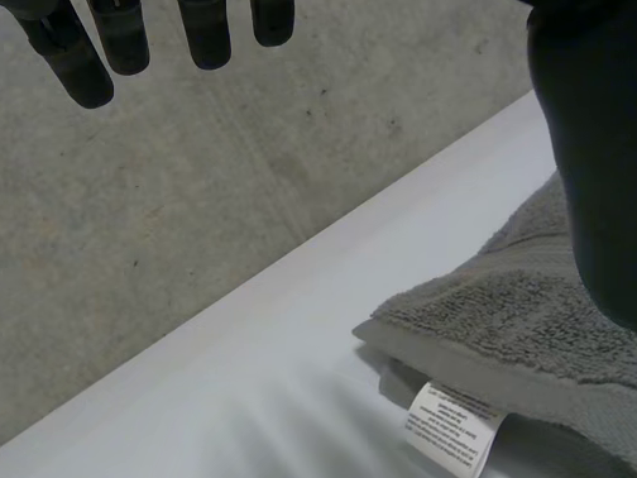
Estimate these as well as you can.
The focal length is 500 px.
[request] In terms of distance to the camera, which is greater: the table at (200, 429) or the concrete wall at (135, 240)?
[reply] the concrete wall
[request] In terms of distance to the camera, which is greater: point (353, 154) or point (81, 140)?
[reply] point (353, 154)
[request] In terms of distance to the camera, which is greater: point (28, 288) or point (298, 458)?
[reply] point (28, 288)
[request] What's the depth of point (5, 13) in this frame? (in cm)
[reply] 54.5 cm
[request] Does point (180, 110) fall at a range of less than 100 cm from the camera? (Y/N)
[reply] Y
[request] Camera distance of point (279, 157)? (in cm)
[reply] 68.4 cm
